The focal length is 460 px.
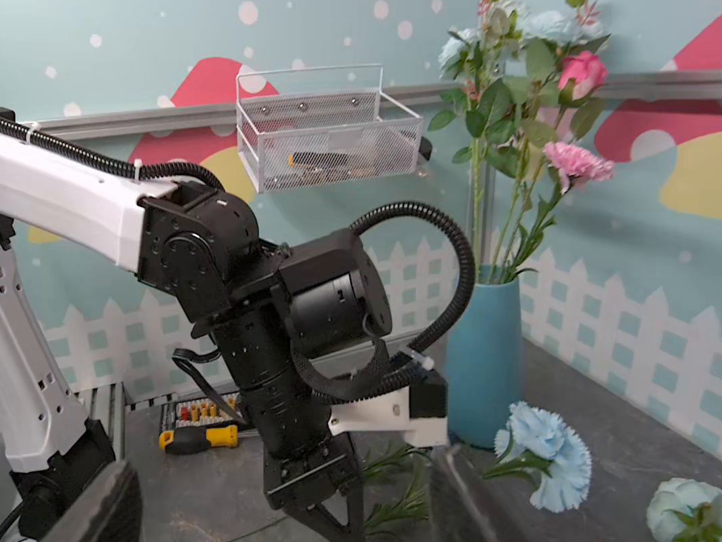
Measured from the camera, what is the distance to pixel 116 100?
602 millimetres

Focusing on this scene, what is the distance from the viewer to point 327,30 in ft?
2.38

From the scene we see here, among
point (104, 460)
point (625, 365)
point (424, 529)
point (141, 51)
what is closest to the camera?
point (104, 460)

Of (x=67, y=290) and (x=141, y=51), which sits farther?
(x=67, y=290)

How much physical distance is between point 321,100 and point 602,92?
39.8cm

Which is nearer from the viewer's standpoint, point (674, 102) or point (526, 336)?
point (674, 102)

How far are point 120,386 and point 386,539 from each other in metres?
0.49

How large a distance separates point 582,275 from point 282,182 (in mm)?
524

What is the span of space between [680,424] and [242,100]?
770 mm

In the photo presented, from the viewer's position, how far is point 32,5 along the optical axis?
0.52 m

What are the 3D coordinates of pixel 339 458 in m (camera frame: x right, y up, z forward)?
(-0.017, -0.117, 0.319)

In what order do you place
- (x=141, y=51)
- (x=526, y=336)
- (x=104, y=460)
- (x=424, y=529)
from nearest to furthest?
(x=104, y=460) → (x=424, y=529) → (x=141, y=51) → (x=526, y=336)

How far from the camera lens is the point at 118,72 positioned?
59.2 cm

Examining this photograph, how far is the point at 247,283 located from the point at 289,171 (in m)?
0.34

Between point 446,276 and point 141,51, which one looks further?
point 446,276

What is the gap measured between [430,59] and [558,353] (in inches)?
21.31

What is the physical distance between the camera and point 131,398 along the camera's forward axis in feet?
2.48

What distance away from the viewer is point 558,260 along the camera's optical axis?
872 mm

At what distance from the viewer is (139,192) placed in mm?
298

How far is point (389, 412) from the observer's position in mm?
350

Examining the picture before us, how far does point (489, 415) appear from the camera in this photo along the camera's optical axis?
2.096 feet

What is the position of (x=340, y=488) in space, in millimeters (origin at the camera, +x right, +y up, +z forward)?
(-17, -136, 320)

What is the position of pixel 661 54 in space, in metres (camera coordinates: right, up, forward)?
(0.383, 0.267, 0.663)
